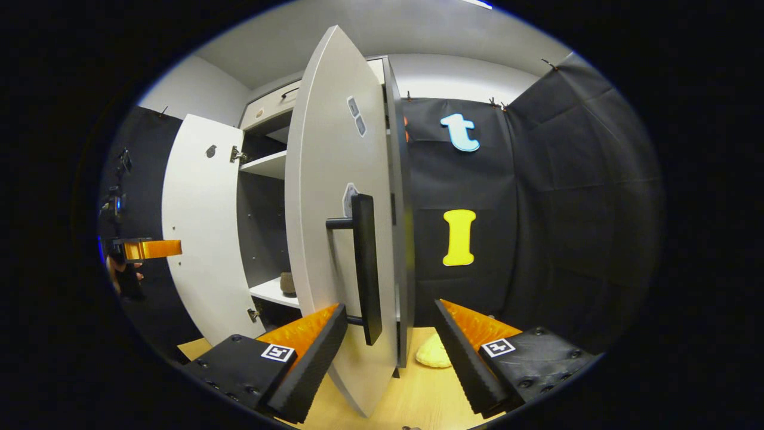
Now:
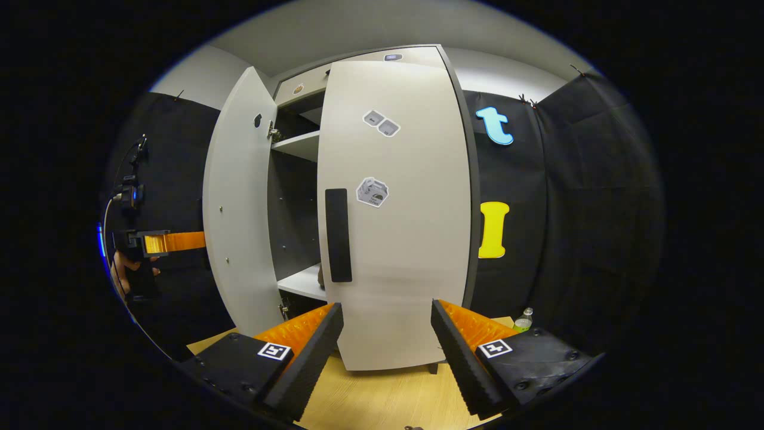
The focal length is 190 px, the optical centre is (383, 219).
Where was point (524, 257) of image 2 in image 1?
[496, 262]
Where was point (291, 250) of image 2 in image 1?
[260, 261]
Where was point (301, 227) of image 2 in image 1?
[269, 241]
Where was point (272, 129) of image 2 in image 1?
[237, 153]
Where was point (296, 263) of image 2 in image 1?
[265, 273]
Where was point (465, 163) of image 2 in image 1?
[385, 180]
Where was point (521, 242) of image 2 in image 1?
[491, 248]
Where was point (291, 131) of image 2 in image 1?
[258, 153]
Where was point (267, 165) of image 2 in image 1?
[235, 185]
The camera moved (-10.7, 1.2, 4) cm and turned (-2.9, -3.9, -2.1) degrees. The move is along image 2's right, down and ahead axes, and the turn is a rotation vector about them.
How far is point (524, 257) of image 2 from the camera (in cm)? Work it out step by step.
In image 1: (496, 262)
Lens distortion: too large to triangulate
Depth ≈ 78.6 cm
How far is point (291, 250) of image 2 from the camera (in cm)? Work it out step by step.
In image 1: (260, 261)
Lens distortion: too large to triangulate
Depth ≈ 57.2 cm
